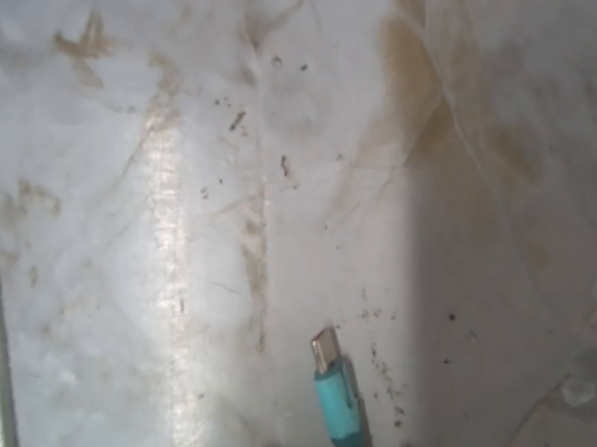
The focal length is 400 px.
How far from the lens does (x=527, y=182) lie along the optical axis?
0.092m

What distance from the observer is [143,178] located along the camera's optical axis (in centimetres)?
9.7

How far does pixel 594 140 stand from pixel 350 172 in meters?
0.059

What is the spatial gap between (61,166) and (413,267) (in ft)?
0.275

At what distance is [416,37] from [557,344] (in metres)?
0.076

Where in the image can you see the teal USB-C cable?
(342, 422)

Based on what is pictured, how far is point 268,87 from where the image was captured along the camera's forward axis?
9.5 cm

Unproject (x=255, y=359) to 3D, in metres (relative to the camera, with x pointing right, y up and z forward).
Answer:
(-0.010, -0.030, 0.095)

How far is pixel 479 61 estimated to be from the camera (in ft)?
0.305

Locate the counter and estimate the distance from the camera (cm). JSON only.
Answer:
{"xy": [575, 204], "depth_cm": 9.2}

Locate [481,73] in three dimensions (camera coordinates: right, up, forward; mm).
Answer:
(43, 33, 93)

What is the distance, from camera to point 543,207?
0.092 metres

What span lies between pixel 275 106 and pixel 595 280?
0.282ft

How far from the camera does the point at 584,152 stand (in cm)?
9.2

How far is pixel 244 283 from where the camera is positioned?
0.095 meters

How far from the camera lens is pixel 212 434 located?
0.095 m
